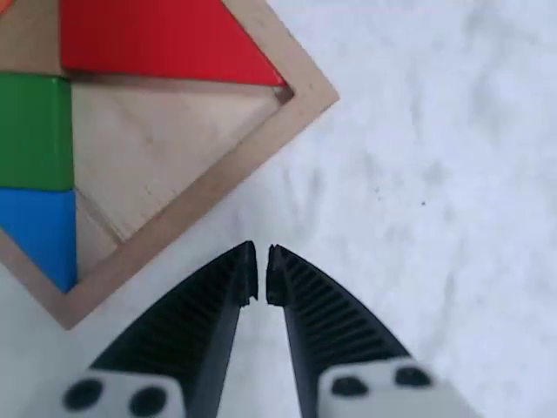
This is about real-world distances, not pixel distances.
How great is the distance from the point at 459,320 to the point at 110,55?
16.2cm

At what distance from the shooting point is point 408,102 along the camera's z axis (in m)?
0.144

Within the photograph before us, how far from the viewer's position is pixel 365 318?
99mm

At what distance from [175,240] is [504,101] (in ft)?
0.441

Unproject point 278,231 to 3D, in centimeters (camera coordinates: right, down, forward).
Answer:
(-0.4, 0.9, 15.6)

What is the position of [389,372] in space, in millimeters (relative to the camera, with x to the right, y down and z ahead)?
(21, 33, 80)

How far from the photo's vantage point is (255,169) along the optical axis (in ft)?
0.481

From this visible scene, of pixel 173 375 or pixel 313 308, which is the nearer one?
pixel 173 375

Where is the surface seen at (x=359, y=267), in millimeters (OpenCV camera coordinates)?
(29, 23, 156)

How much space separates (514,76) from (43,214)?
180mm

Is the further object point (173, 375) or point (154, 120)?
point (154, 120)

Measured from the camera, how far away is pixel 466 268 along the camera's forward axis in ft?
0.495

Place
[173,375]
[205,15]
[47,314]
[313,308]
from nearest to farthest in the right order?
1. [173,375]
2. [313,308]
3. [205,15]
4. [47,314]

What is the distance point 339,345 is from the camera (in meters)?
0.091

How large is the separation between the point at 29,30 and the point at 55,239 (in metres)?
0.075

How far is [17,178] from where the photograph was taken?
14.6 cm

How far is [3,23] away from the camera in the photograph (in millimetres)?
136

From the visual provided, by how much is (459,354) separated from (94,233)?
15.2 centimetres

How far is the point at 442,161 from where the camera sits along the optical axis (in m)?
0.147

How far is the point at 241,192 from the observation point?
154 millimetres

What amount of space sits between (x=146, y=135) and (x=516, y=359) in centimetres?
16.8

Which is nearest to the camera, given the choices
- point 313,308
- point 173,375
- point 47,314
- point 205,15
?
point 173,375

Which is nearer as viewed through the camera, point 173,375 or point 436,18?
point 173,375
